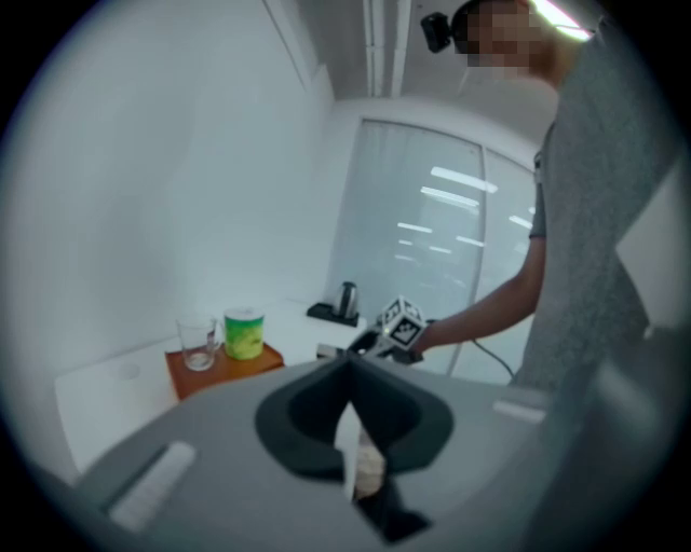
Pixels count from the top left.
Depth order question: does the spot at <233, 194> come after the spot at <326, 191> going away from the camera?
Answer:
no
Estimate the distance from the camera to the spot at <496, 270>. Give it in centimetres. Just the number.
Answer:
101.2
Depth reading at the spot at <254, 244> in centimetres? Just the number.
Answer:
72.0
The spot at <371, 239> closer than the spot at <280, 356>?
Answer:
no
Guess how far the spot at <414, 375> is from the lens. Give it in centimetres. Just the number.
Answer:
7.5
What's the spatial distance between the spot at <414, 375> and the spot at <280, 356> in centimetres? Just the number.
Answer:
38.4
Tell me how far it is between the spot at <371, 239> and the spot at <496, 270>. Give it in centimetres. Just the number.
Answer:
101.9
